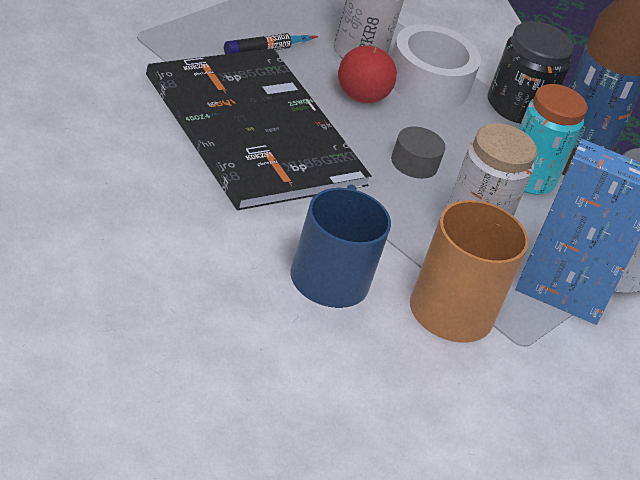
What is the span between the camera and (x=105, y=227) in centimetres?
138.5

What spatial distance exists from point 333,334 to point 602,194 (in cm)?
29.1

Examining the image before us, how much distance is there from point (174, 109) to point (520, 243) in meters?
0.42

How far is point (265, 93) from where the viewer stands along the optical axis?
62.28 inches

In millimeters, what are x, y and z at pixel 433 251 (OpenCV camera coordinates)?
(108, 11, 1341)

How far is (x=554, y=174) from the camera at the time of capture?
5.112 ft

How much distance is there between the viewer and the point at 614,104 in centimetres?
154.9

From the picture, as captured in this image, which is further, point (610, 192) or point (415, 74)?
point (415, 74)

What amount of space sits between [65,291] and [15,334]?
0.240 feet

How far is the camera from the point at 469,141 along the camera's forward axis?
1.63 metres

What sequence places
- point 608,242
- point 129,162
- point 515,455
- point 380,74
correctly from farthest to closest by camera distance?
1. point 380,74
2. point 129,162
3. point 608,242
4. point 515,455

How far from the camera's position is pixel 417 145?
154.7 centimetres

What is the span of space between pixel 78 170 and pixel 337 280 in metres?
0.30

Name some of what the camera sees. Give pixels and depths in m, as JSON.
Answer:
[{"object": "marker", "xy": [265, 42], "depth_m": 1.655}]

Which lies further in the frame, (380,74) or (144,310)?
(380,74)

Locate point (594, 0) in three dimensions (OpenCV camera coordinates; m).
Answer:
(0.678, -0.591, 3.467)

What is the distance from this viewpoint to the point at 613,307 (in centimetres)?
147.0

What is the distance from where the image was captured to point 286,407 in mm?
1264
